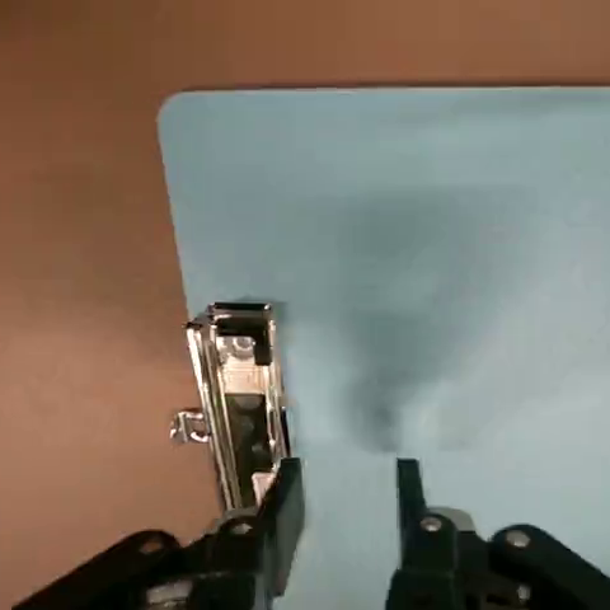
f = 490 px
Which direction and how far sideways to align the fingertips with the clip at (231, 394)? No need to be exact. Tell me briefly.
Measured sideways from the fingers, the position of the clip at (231, 394) is 4 centimeters left.
